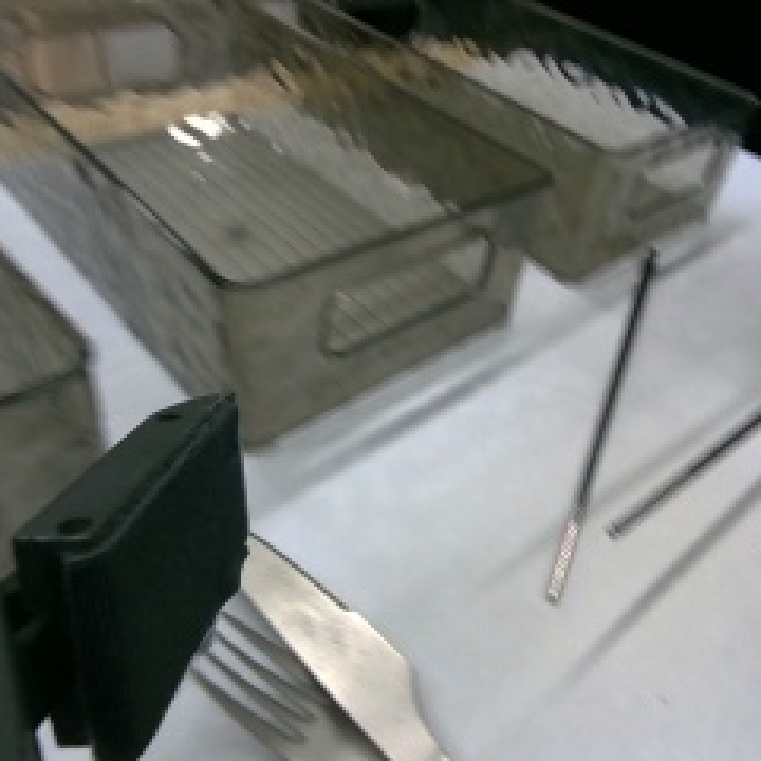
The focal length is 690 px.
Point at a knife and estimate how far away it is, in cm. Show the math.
Pixel: (353, 657)
Endpoints: (317, 677), (373, 625)
Apparent size = sqrt((373 - 317)^2 + (677 - 625)^2) = 76 px
Real size: about 2.0 cm
Distance = focal length * real size / apparent size = 690 * 2.0 / 76 = 18.2 cm
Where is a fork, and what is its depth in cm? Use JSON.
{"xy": [248, 673], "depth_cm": 19.4}
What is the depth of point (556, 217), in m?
0.352
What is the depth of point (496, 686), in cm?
20.4
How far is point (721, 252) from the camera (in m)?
0.420
